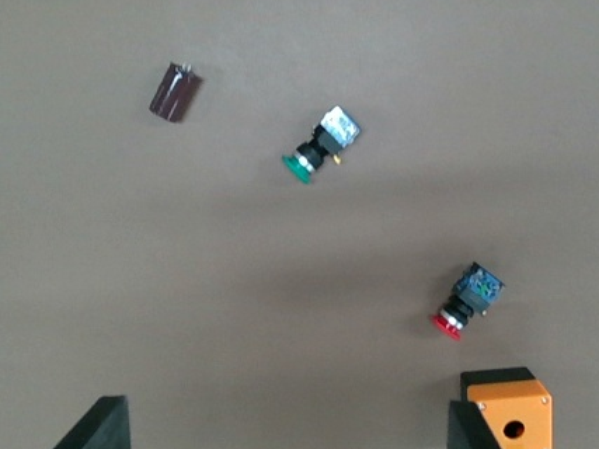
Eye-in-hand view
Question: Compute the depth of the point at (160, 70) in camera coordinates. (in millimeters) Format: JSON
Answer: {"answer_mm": 542}

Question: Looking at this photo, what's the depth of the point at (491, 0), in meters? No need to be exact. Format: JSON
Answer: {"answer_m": 0.51}

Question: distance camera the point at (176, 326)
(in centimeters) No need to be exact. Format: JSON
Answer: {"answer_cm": 60}

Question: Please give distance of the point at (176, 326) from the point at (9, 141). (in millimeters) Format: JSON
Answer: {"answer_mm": 255}

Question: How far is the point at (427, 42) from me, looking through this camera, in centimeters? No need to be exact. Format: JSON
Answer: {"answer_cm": 52}

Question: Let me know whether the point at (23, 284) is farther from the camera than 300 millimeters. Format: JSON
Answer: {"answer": true}

